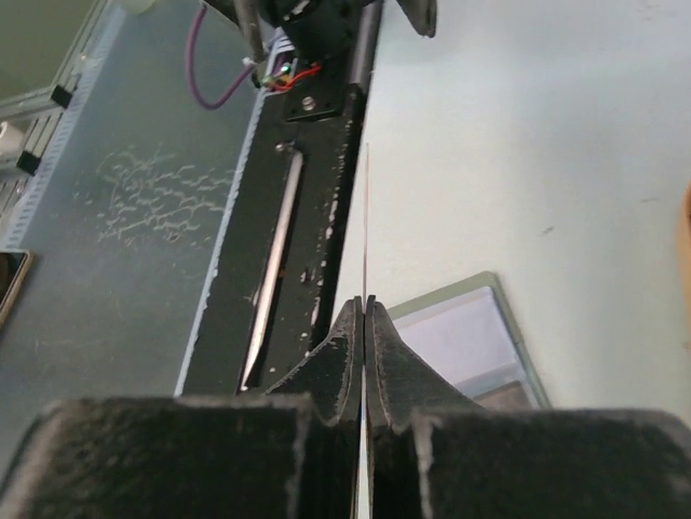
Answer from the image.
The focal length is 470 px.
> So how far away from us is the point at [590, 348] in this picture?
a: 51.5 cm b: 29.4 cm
b
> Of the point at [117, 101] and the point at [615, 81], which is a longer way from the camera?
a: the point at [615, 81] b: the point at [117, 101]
b
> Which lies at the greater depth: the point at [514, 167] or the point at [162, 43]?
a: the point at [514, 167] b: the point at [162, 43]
b
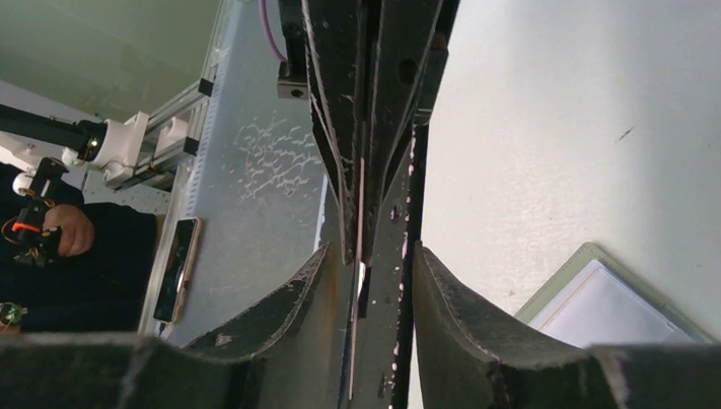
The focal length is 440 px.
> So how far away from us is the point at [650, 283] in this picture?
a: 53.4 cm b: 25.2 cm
b
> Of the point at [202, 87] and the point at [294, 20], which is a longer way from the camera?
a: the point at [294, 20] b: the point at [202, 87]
b
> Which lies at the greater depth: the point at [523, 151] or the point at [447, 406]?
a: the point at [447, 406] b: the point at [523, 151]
b
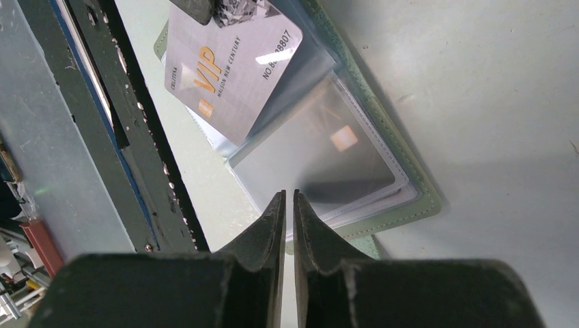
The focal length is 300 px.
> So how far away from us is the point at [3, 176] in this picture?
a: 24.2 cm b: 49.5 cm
b
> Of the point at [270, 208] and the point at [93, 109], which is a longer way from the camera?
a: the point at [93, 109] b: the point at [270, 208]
a
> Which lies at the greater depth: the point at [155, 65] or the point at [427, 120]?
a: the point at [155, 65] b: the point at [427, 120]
a
